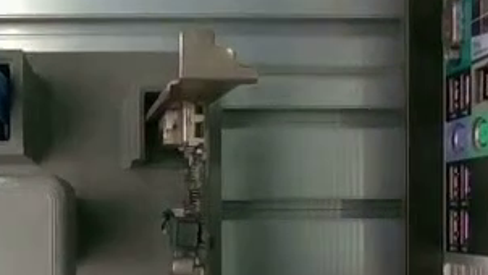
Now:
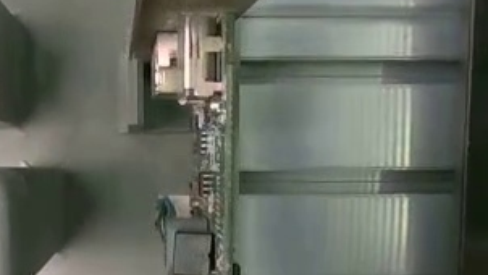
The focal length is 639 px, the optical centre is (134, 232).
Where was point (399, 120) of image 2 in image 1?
[354, 157]
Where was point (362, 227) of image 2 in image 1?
[326, 246]
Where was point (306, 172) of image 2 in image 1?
[278, 200]
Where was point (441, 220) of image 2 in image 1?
[392, 240]
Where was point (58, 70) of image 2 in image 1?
[72, 116]
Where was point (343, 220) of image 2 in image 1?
[310, 241]
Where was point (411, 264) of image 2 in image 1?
out of view
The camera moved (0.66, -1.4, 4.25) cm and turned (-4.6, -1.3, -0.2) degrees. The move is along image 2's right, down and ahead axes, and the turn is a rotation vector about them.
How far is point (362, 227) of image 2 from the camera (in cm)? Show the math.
Match in image 1: (326, 246)
Lens distortion: small
Without the rotation = (326, 246) rotated by (4.6, 1.3, 0.2) degrees = (342, 195)
Disparity in y = 195 − 227 = -32 px
Pixels from centre = 195 − 232 = -37 px
Depth = (focal length × move down − pixels from centre × move ahead) / disparity = (639 × (-1.4) − (-37) × 4.25) / (-32) = (-894.6 − (-157.25)) / (-32) = -737.35 / (-32) = 23.0 cm
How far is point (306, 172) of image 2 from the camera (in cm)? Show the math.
Match in image 1: (278, 200)
Lens distortion: small
Without the rotation = (278, 200) rotated by (4.6, 1.3, 0.2) degrees = (295, 148)
Disparity in y = 148 − 172 = -24 px
Pixels from centre = 148 − 232 = -84 px
Depth = (focal length × move down − pixels from centre × move ahead) / disparity = (639 × (-1.4) − (-84) × 4.25) / (-24) = (-894.6 − (-357)) / (-24) = -537.6 / (-24) = 22.4 cm
